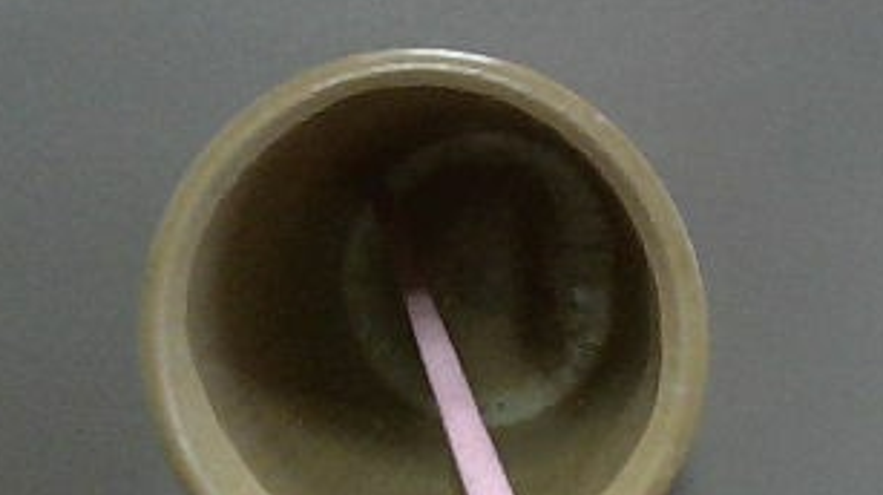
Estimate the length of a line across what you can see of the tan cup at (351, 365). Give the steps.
Actual span ~ 8.2 cm
Edge pixels: (166, 444), (683, 225)
Span in the image = sqrt((683 - 166)**2 + (444 - 225)**2) = 561 px
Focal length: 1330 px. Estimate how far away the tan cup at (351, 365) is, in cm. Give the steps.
Depth = focal length * actual span / span in the image = 1330 * 8.2 / 561 = 19.4 cm
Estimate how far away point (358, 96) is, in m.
0.199
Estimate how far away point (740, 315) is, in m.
0.319
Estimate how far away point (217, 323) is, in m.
0.213
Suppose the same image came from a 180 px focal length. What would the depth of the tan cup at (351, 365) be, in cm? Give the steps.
Depth = focal length * actual span / span in the image = 180 * 8.2 / 561 = 2.6 cm
